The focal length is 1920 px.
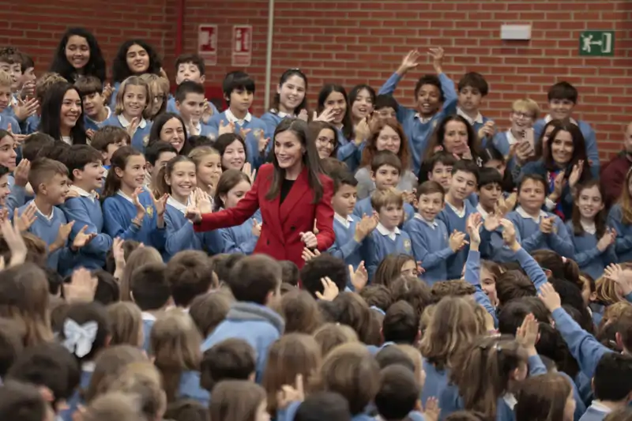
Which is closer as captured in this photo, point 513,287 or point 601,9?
point 513,287

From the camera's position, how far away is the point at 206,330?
7557 millimetres

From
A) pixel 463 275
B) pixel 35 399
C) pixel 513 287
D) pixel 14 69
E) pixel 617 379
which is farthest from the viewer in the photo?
pixel 14 69

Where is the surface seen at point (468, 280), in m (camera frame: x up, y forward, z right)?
(-0.40, 10.92, 0.86)

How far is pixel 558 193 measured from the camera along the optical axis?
15.1 meters

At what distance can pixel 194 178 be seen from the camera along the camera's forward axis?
11828 mm

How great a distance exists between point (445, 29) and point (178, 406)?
12.7 m

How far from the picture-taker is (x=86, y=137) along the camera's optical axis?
43.5ft

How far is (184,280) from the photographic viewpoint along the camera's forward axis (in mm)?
8106

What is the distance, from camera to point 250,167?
43.8ft

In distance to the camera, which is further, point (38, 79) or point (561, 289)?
point (38, 79)

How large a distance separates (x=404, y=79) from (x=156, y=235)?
746 centimetres

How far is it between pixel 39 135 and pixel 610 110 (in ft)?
22.6

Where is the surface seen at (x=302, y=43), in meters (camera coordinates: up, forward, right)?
(1.67, 19.21, -0.13)

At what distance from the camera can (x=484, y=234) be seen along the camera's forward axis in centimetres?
1399

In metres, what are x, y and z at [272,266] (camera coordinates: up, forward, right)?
(-0.22, 7.56, -0.17)

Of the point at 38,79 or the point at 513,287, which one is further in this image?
the point at 38,79

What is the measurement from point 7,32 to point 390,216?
6806mm

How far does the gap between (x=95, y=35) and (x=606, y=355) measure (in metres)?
12.1

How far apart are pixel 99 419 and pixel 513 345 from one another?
286 cm

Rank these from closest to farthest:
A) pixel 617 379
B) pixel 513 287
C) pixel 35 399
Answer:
pixel 35 399, pixel 617 379, pixel 513 287

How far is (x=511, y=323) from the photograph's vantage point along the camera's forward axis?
848 centimetres

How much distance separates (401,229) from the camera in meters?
13.4
